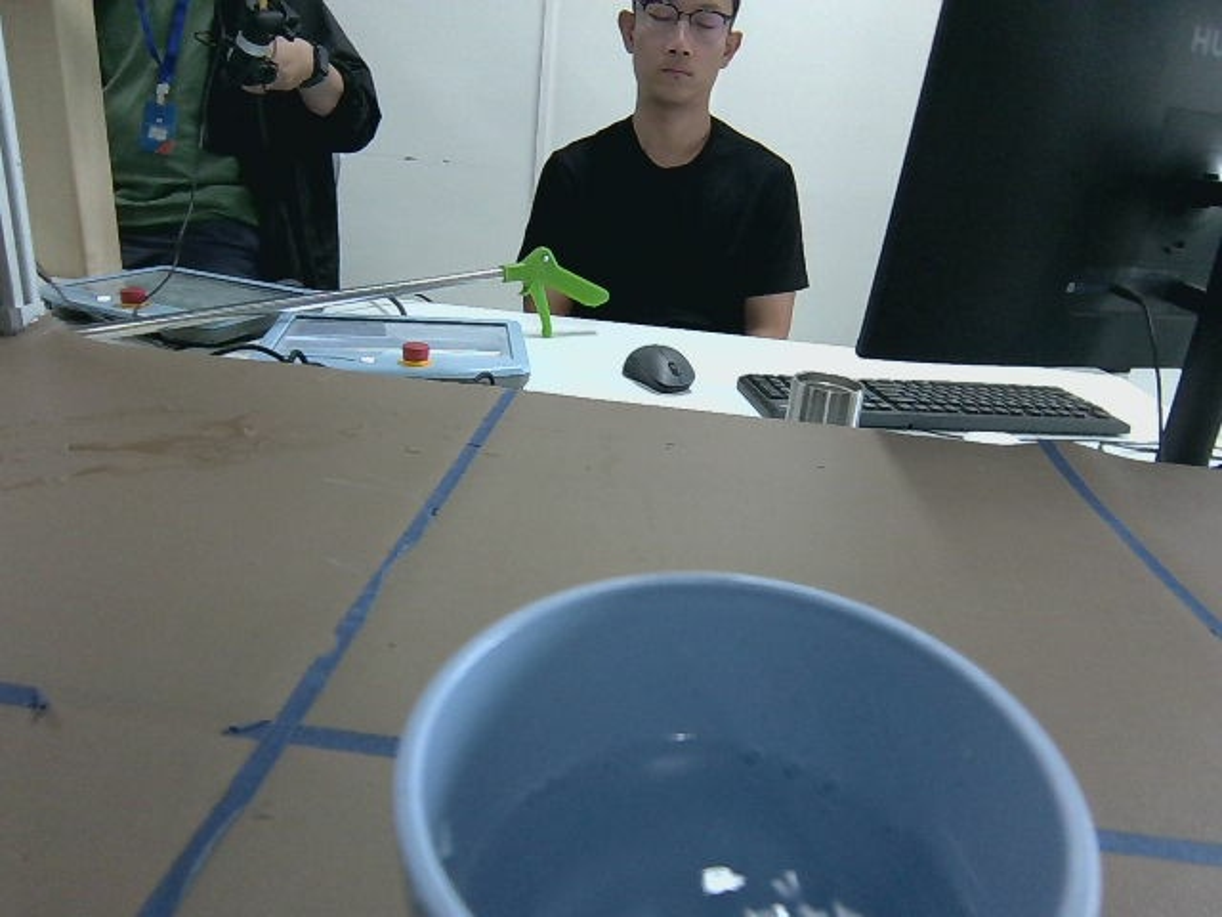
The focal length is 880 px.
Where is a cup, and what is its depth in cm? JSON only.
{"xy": [669, 744], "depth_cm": 16.9}
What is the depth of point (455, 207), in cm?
249.3
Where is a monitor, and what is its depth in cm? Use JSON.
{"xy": [1058, 191], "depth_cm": 68.4}
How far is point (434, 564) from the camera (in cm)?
42.2
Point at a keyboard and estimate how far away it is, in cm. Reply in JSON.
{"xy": [898, 402], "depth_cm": 102.6}
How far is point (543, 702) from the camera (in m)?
0.159
